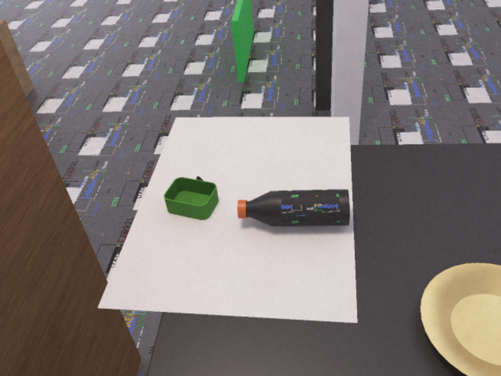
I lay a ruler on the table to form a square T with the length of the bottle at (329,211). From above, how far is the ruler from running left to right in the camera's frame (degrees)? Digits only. 82
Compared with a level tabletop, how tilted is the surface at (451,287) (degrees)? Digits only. 25
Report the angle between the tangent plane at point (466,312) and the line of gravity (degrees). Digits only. 90
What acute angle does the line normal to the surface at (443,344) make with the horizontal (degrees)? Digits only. 65
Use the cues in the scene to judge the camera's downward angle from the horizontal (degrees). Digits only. 41
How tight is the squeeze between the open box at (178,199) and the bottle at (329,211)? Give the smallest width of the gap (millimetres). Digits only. 49
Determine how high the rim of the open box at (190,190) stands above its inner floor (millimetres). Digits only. 31
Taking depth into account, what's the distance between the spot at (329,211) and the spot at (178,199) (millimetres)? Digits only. 269
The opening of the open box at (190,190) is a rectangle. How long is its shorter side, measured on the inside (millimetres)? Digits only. 56
